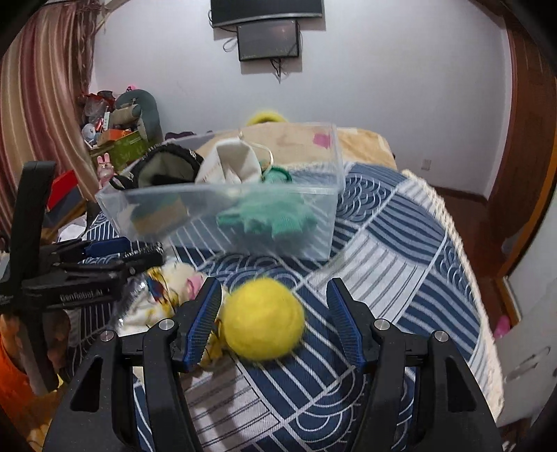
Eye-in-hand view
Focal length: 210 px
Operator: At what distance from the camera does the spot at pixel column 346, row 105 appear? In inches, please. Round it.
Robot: 48
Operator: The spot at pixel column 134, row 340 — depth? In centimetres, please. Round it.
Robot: 7
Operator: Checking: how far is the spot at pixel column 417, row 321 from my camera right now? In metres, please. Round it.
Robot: 0.11
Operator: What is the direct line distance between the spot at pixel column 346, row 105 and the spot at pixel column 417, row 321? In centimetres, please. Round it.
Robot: 150
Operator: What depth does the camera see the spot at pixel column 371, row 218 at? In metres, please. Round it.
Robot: 0.19
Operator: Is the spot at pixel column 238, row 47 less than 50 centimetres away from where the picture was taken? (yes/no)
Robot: No.
